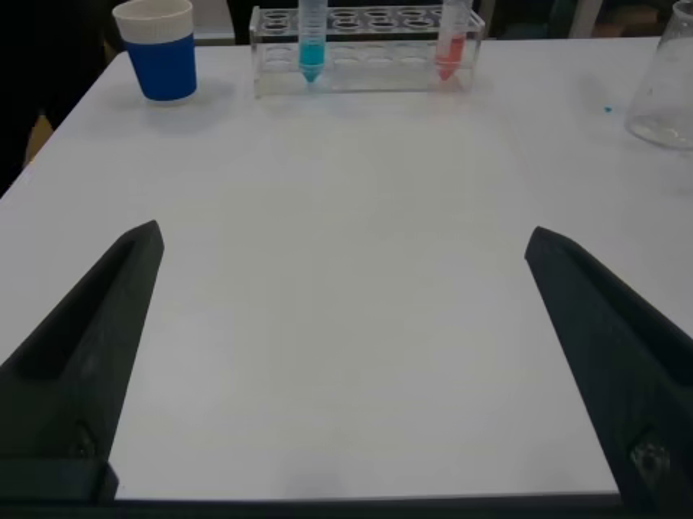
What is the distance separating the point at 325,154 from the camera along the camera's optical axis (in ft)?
1.381

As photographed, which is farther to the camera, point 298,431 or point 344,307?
point 344,307

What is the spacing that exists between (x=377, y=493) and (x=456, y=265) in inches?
6.40

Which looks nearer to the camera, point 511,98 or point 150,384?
point 150,384

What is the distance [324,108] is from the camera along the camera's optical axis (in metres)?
0.488

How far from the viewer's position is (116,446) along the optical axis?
0.220m

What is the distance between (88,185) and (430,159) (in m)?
0.297

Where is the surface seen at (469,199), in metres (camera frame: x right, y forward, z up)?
(0.097, 0.380, 0.048)

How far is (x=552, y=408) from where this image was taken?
0.250 m

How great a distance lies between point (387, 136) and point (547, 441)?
304 mm

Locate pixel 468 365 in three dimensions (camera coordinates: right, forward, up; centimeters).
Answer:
(6.7, 26.6, -5.9)

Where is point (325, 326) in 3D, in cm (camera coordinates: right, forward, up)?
(-1.3, 28.0, -4.0)

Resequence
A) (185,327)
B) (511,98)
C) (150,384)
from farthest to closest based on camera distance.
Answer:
(511,98), (185,327), (150,384)

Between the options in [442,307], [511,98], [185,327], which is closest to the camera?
[185,327]

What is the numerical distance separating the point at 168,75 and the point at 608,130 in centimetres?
43.8

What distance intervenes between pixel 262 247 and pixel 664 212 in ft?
1.010

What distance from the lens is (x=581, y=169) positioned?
0.418 meters

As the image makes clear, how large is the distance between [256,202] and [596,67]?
1.552 ft

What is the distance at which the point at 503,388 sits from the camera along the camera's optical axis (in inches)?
10.10

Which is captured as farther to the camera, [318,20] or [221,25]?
[221,25]

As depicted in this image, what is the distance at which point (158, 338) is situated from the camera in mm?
267

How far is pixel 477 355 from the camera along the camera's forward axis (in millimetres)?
271

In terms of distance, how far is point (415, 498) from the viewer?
21.3 centimetres
